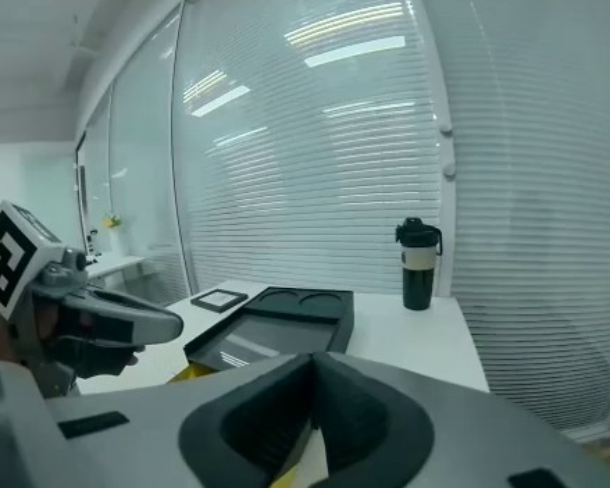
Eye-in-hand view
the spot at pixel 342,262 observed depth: 60 cm
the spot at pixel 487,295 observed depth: 43 cm
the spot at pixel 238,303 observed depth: 58 cm
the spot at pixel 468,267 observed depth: 45 cm
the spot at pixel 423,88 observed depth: 41 cm
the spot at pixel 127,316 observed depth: 13 cm
